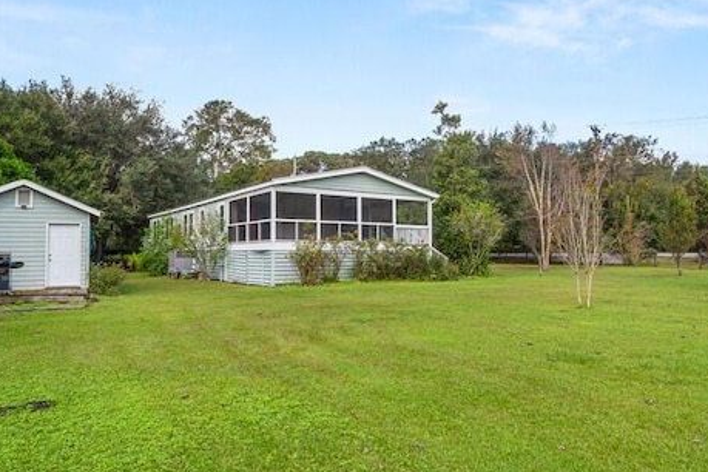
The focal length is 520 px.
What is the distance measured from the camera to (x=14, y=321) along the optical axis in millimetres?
8710

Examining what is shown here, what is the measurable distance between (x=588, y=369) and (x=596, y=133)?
112 feet

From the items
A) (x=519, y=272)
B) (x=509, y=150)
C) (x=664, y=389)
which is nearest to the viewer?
(x=664, y=389)

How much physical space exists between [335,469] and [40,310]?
30.4 ft

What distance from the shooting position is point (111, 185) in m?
27.2

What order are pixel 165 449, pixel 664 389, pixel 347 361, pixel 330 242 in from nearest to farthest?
1. pixel 165 449
2. pixel 664 389
3. pixel 347 361
4. pixel 330 242

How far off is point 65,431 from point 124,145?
2617 centimetres

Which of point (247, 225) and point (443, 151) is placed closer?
point (247, 225)

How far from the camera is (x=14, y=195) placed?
1278 centimetres

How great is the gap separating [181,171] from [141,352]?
2383 cm

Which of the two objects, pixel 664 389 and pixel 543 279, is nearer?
pixel 664 389

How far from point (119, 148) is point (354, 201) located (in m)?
14.2

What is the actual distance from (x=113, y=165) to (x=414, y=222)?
15.5m

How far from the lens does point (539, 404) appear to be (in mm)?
4055

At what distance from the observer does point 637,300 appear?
38.2 feet

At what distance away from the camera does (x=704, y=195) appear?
106 feet

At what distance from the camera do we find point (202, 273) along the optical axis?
66.6 feet

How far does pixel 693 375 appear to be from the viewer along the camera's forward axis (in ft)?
15.9

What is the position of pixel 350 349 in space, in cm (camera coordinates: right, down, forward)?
(-4, 137, 628)

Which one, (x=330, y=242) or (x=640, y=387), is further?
(x=330, y=242)

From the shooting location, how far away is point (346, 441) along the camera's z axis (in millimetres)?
3355

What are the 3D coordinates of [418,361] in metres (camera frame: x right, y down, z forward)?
(0.70, 1.35, 5.57)

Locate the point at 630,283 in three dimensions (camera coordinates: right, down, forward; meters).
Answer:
(9.24, 1.59, 17.37)
